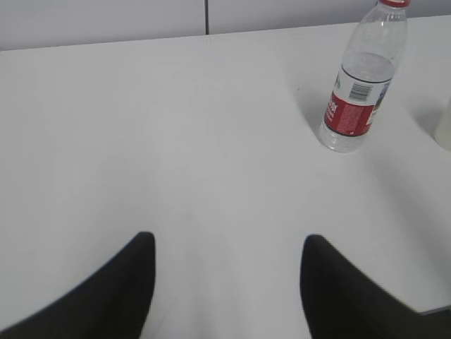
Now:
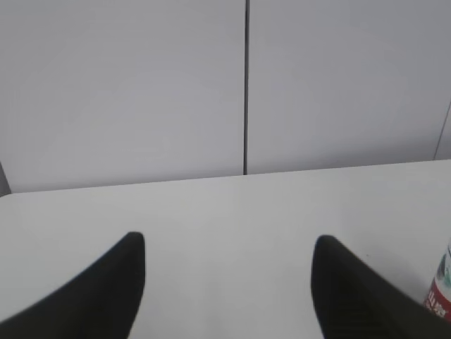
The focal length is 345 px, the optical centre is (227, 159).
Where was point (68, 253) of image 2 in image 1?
[145, 75]
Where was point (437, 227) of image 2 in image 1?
[440, 81]
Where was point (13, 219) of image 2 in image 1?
[99, 49]
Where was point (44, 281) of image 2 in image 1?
[132, 90]
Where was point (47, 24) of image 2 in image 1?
out of view
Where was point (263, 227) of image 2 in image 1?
[295, 71]
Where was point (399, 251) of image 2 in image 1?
[401, 95]
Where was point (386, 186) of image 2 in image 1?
[407, 49]
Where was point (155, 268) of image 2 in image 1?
[211, 90]
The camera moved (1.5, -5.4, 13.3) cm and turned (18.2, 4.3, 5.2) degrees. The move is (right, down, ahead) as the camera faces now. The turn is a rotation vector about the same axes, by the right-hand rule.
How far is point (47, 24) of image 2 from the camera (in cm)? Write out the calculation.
Same point in image 1: out of view, so can't triangulate
Estimated depth ≈ 44.2 cm
